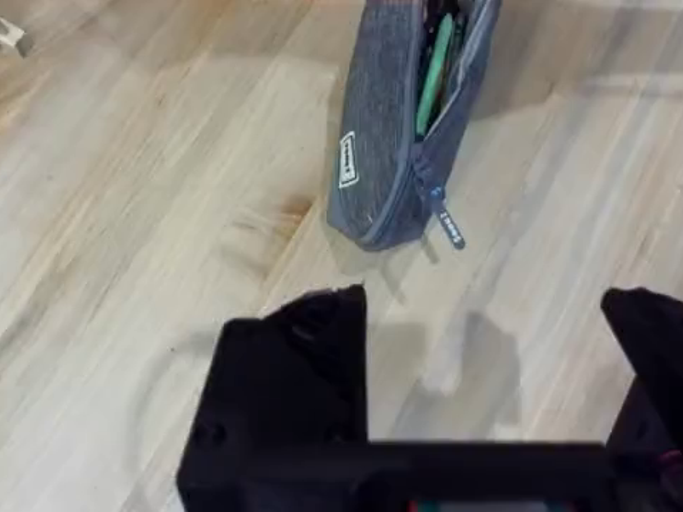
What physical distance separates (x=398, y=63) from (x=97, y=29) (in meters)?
0.255

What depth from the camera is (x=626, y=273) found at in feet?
1.351

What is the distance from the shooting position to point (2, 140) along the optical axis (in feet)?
1.339

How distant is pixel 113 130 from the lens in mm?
414

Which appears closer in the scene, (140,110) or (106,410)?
(106,410)

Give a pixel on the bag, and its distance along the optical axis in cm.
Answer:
(379, 127), 34.0 cm

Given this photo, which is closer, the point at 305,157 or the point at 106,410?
the point at 106,410

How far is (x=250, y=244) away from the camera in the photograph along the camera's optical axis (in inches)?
15.82

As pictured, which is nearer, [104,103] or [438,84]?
[438,84]

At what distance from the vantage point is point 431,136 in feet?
1.081

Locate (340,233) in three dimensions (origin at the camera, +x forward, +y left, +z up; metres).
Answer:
(0.407, 0.001, 0.018)

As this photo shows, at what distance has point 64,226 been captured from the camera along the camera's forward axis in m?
0.398

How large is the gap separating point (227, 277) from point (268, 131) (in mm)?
121

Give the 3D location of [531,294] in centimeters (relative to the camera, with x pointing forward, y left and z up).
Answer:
(40.5, -15.1, -3.1)

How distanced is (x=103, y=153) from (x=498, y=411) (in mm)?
361

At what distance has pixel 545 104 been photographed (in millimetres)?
437

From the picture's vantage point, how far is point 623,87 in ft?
1.457

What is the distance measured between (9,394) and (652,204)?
0.515 m
